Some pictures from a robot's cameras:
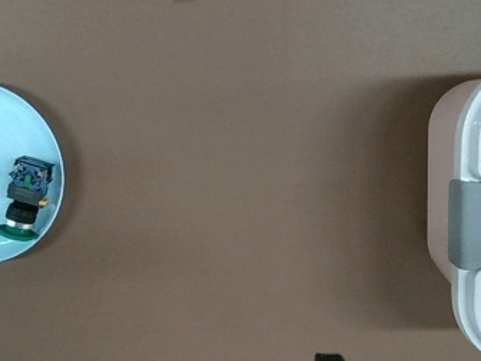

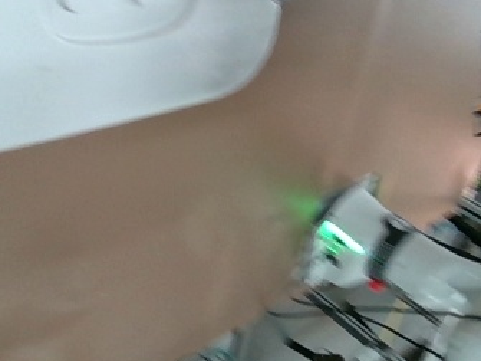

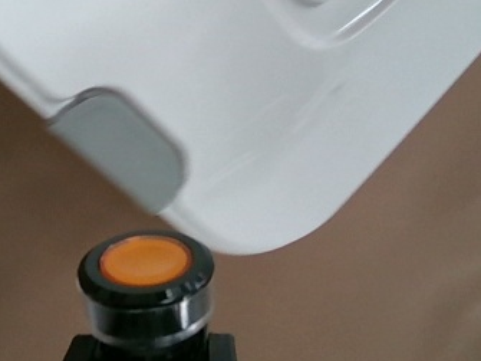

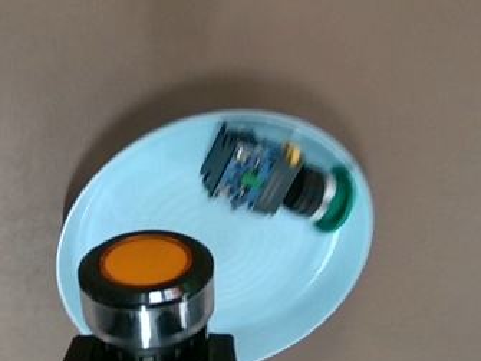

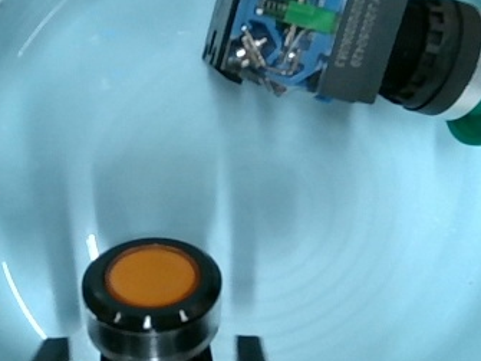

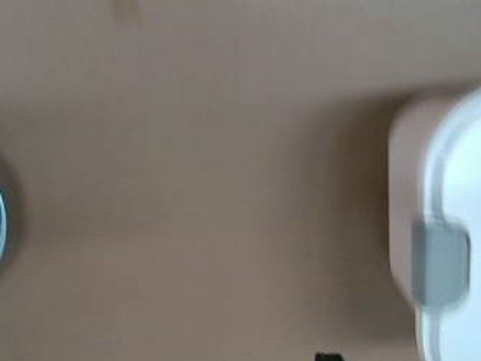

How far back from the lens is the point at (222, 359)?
22.5 inches
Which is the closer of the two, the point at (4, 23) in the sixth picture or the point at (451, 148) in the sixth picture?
the point at (451, 148) in the sixth picture
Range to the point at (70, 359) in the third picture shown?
5.7 inches
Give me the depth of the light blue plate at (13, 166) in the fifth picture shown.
5.8 inches
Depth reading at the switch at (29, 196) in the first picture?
20.5 inches
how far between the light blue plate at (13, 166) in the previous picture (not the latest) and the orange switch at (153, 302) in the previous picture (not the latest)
2.1 inches
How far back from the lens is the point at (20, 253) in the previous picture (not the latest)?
6.1 inches
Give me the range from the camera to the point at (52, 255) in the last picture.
20.6 inches
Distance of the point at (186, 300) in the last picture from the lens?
21.7 inches
